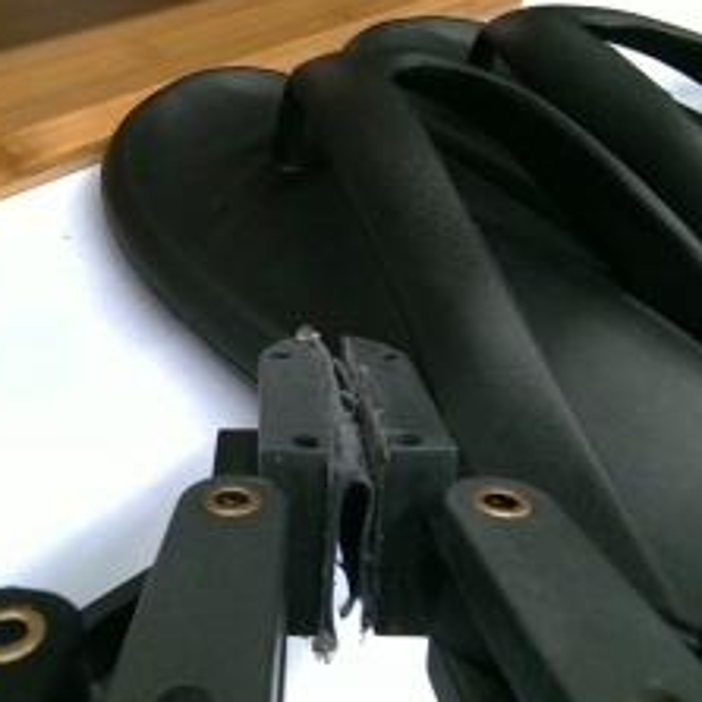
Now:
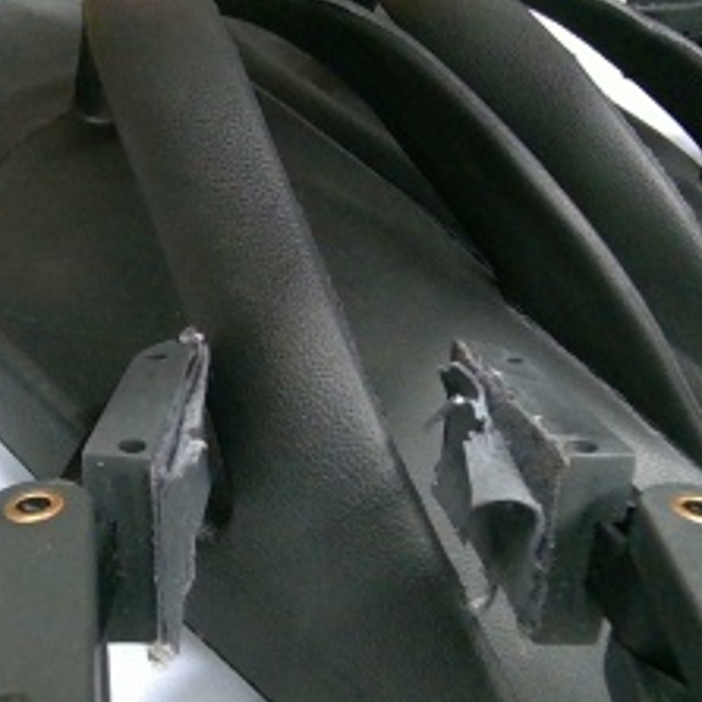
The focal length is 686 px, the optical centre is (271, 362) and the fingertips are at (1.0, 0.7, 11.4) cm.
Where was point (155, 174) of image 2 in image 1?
[370, 208]
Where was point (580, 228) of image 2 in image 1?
[679, 230]
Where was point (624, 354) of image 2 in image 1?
out of view
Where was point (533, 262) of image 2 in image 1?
[642, 259]
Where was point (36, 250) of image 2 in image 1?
[267, 267]
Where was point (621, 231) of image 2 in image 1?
out of view
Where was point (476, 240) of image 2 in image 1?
[594, 244]
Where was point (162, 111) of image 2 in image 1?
[373, 164]
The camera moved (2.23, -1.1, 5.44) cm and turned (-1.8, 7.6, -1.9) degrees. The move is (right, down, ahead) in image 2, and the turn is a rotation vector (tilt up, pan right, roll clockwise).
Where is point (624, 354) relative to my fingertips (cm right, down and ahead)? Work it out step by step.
In image 1: out of view, so can't triangulate
Depth: about 15.4 cm
Right of the camera = (x - centre x) * depth / focal length = (624 - 271) * 15.4 / 686 = 7.9 cm
Down from the camera = (y - centre y) * depth / focal length = (354 - 362) * 15.4 / 686 = -0.2 cm
From the fingertips = (right, down, depth) - fingertips = (7.9, -0.2, 15.4) - (1.0, 0.7, 11.4) = (6.9, -0.9, 4.0) cm
Would closing now pinch that exact spot? no
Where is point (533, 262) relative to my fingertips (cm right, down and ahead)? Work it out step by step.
In image 1: (642, 259)
Lens distortion: small
With the camera's turn undone = (642, 259) rotated by (1.8, -7.6, 1.9) degrees = (536, 254)
Parallax in y = 254 - 262 = -8 px, too small to triangulate
Depth: about 16.5 cm
Right of the camera = (x - centre x) * depth / focal length = (533 - 271) * 16.5 / 686 = 6.3 cm
Down from the camera = (y - centre y) * depth / focal length = (262 - 362) * 16.5 / 686 = -2.4 cm
From the fingertips = (right, down, depth) - fingertips = (6.3, -2.4, 16.5) - (1.0, 0.7, 11.4) = (5.3, -3.1, 5.1) cm
Would closing now pinch that exact spot? no
